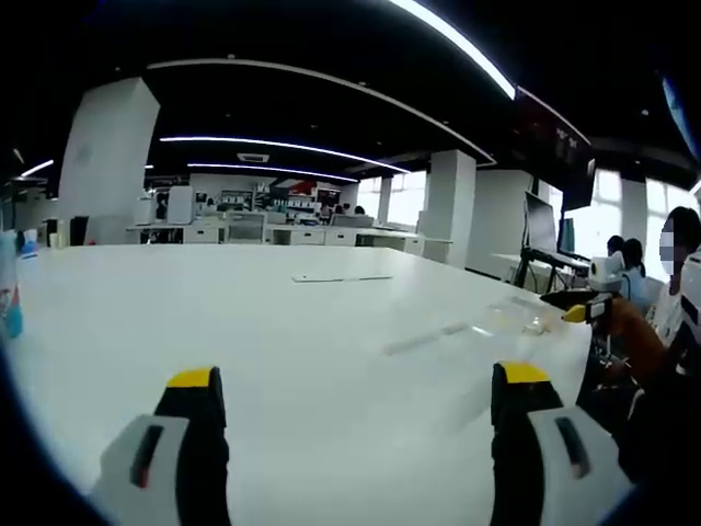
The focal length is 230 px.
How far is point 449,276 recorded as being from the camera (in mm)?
791

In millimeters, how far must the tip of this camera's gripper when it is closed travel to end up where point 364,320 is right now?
261

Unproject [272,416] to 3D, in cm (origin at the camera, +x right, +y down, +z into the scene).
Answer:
(-7.2, 13.3, 15.6)

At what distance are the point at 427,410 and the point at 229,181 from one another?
680.7 centimetres

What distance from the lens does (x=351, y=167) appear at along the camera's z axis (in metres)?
5.924

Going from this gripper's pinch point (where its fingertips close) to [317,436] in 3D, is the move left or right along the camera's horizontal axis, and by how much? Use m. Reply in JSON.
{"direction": "left", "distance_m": 0.028}

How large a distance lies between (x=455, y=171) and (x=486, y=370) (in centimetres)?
455.9

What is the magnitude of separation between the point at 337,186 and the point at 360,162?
3.092 feet

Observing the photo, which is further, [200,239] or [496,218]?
[496,218]

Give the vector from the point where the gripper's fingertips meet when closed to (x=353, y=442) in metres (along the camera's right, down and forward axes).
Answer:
(0.001, 0.092, 0.018)

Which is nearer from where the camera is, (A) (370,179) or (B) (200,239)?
(B) (200,239)

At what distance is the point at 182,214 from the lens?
6.098ft

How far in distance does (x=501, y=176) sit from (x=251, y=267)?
5367 mm

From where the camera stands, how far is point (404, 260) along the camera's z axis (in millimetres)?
1028

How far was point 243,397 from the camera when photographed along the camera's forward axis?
0.562 feet

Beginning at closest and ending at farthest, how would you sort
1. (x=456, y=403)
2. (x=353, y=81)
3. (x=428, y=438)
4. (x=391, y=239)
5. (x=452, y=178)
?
(x=428, y=438) → (x=456, y=403) → (x=353, y=81) → (x=391, y=239) → (x=452, y=178)

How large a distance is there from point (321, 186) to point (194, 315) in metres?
6.184

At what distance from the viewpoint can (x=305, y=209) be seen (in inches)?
228.68

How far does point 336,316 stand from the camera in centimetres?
38.9

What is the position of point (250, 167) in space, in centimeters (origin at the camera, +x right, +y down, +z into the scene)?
(-289.3, -260.4, 548.8)

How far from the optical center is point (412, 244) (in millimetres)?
3234

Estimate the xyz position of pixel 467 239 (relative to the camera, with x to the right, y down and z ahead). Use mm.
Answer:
(2290, -467, 4356)

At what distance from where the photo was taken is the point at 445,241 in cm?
390.0

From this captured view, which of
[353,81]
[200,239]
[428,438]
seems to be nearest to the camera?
[428,438]

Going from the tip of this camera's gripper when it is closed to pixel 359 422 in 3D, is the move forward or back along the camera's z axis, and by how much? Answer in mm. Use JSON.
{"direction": "forward", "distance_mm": 41}

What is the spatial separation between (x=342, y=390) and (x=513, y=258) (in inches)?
95.22
